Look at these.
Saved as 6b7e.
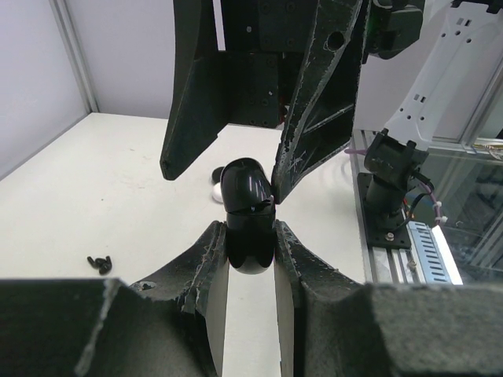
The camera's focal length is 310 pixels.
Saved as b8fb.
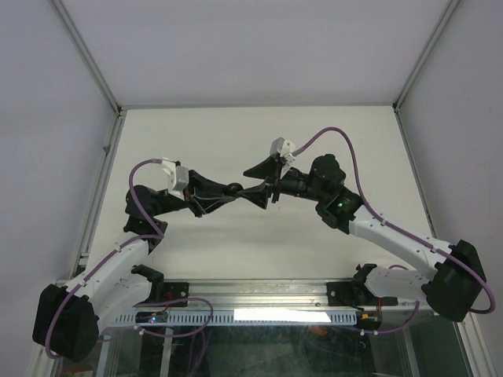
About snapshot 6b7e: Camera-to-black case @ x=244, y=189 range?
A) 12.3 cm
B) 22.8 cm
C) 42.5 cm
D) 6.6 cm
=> A
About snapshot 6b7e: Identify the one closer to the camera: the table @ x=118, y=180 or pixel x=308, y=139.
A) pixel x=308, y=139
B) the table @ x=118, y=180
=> A
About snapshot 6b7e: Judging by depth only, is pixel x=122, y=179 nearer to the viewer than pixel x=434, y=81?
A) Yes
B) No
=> B
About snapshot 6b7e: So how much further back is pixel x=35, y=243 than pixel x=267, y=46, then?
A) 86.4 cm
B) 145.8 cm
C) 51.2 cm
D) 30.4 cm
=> D
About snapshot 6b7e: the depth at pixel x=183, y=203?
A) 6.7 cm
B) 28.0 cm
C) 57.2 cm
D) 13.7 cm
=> C
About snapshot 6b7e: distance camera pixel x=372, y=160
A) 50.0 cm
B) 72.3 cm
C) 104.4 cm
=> A
